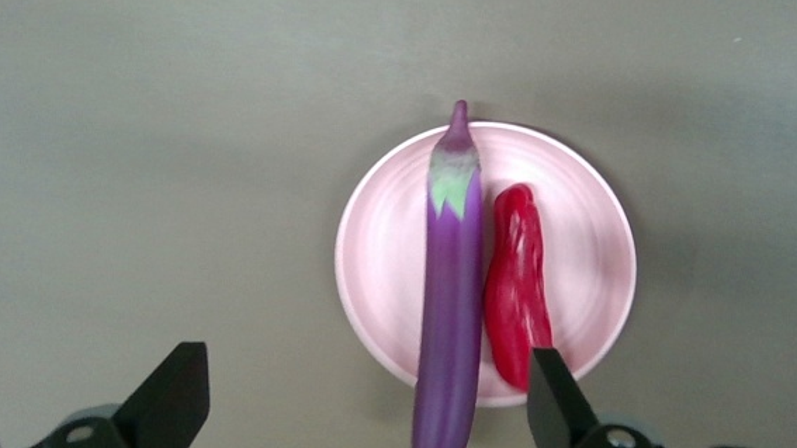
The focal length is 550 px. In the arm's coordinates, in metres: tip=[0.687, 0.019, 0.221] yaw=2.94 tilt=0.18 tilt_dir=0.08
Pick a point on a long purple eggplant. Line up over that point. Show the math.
Long purple eggplant: pixel (453, 273)
Where the gripper would land: (437, 234)
Gap right in the image ≈ 0.010 m
Gap up in the image ≈ -0.023 m
Image right, in the arm's axes = (cos(yaw), sin(yaw)) = (cos(2.94), sin(2.94)) = (-0.980, 0.200)
Image up, in the arm's axes = (-sin(yaw), cos(yaw)) = (-0.200, -0.980)
Move = gap right · image right + gap up · image up = 0.010 · (-0.980, 0.200) + (-0.023) · (-0.200, -0.980) = (-0.005, 0.025) m
New position = tip + move = (0.687, 0.019) + (-0.005, 0.025) = (0.682, 0.044) m
Length of the move = √((-0.005)² + 0.025²) = 0.025 m
Lined up before the move (within 0.02 m)? 0.025 ≥ 0.02, so no
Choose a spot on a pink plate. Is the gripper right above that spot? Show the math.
Pink plate: pixel (591, 257)
Where the gripper would land: (437, 234)
Gap right in the image ≈ 0.099 m
Gap up in the image ≈ -0.025 m
Image right, in the arm's axes = (cos(yaw), sin(yaw)) = (cos(2.94), sin(2.94)) = (-0.980, 0.200)
Image up, in the arm's axes = (-sin(yaw), cos(yaw)) = (-0.200, -0.980)
Move = gap right · image right + gap up · image up = 0.099 · (-0.980, 0.200) + (-0.025) · (-0.200, -0.980) = (-0.092, 0.044) m
New position = tip + move = (0.687, 0.019) + (-0.092, 0.044) = (0.595, 0.063) m
Length of the move = √((-0.092)² + 0.044²) = 0.102 m
Lined up (within 0.02 m)? 0.102 ≥ 0.02, so no
